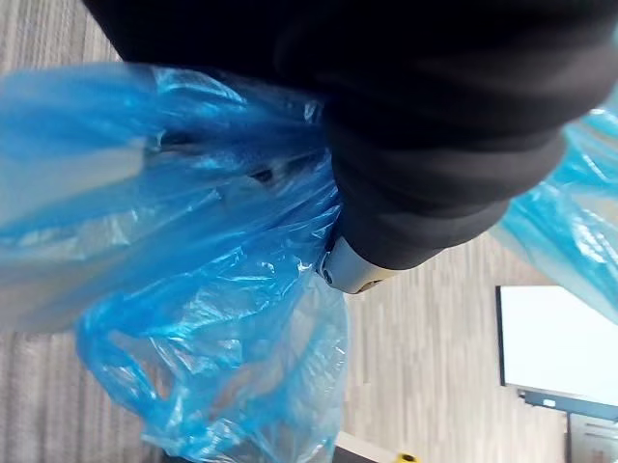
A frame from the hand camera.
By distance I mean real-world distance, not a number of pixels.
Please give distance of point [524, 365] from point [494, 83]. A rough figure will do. 99 in
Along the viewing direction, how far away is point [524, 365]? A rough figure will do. 78 in
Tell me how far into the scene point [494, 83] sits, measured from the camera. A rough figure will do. 2 in
